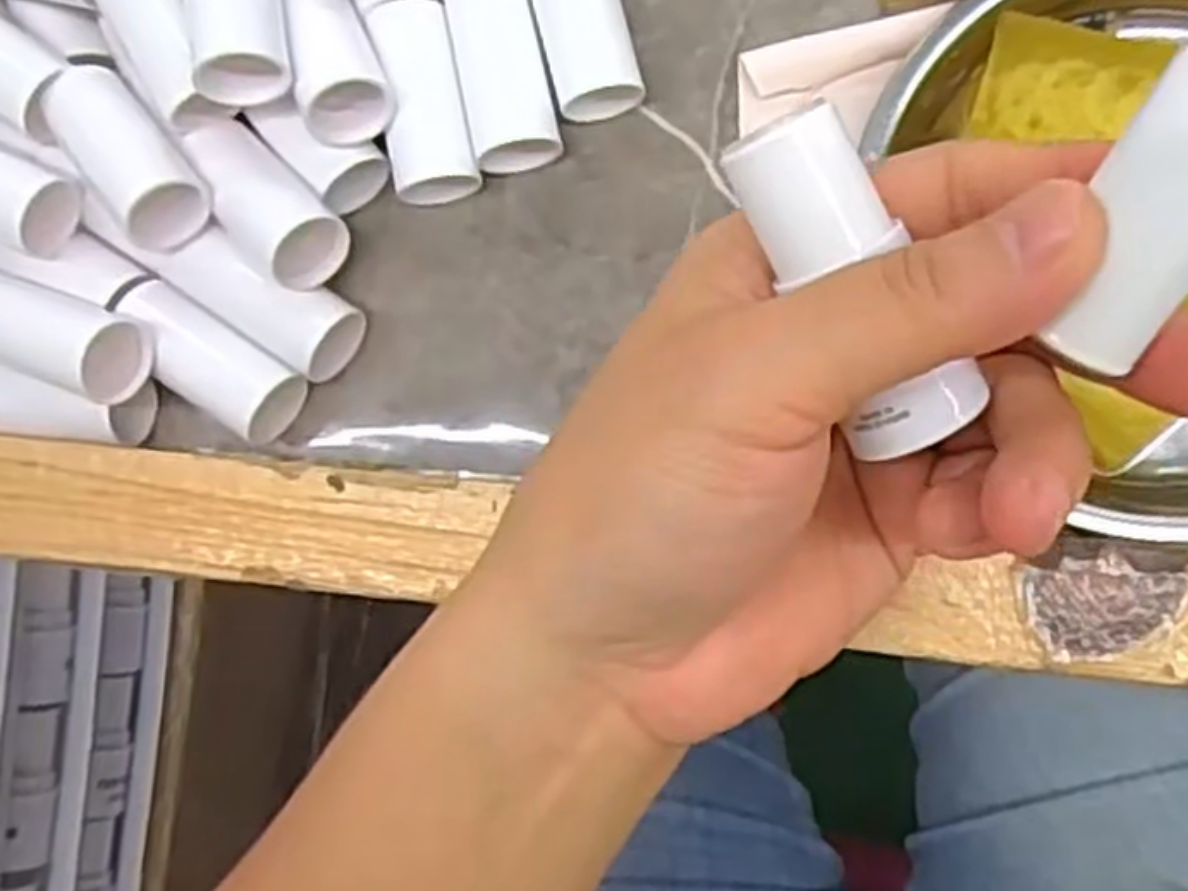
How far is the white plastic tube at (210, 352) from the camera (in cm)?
29.1
